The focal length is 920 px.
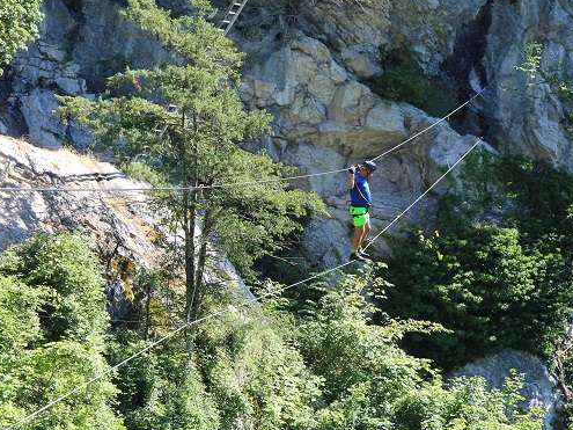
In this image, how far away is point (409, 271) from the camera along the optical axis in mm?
21116

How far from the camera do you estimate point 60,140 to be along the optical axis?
19482 millimetres

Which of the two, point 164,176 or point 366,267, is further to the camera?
point 366,267

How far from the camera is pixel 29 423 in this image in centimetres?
1064

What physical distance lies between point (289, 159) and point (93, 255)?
8.75 m

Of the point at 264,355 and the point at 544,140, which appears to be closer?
the point at 264,355

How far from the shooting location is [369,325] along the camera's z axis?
63.1 ft

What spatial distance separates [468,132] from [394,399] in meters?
10.1

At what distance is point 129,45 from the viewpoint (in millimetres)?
21999

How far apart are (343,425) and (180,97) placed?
19.3 feet

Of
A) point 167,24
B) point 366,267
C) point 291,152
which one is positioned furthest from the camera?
point 291,152

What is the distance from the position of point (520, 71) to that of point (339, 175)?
636cm

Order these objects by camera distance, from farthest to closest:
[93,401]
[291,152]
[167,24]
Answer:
[291,152] → [167,24] → [93,401]

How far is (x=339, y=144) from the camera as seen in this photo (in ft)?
74.3

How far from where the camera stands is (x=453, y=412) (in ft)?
54.7

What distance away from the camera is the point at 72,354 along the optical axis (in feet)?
38.3

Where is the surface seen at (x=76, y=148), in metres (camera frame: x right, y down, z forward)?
(-4.47, -1.41, 19.45)

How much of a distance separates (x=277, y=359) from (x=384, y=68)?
33.6 ft

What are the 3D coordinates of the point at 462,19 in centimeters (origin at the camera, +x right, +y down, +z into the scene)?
(467, -519, 2446)

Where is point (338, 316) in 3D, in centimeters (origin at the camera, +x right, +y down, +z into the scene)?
(99, 193, 1744)

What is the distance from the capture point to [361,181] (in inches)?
574

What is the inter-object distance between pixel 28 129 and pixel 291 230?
7427mm

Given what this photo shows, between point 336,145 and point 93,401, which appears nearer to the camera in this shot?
point 93,401
